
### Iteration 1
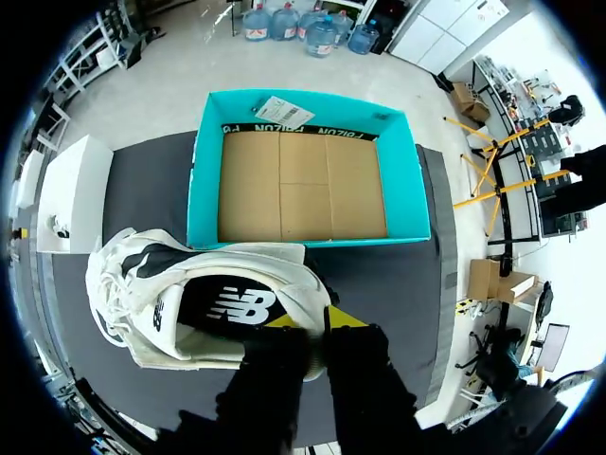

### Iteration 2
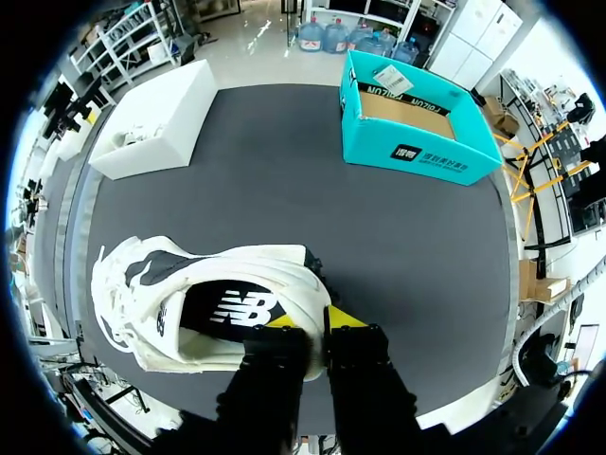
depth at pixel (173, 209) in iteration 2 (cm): 38.6
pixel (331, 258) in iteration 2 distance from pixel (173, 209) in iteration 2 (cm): 38.9
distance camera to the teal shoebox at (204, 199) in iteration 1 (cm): 30.3
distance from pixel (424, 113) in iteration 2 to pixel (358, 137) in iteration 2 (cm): 38.7
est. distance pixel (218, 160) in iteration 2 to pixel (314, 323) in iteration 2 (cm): 45.7
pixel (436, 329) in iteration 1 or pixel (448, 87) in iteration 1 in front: pixel (436, 329) in iteration 1
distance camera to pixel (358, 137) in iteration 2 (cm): 34.4
